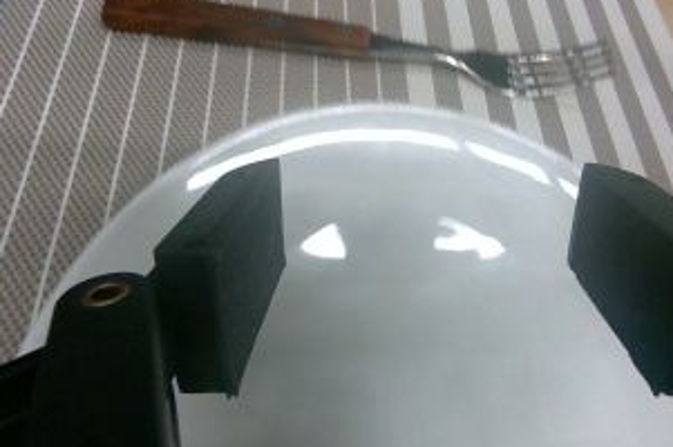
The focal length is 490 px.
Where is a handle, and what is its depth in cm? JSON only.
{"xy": [139, 10], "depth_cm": 18.4}
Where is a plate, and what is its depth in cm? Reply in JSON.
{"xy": [439, 343], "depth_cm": 15.1}
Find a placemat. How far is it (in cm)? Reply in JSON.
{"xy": [92, 103], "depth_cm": 17.0}
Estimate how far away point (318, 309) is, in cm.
14.8
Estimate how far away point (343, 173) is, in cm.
16.6
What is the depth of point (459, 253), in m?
0.166
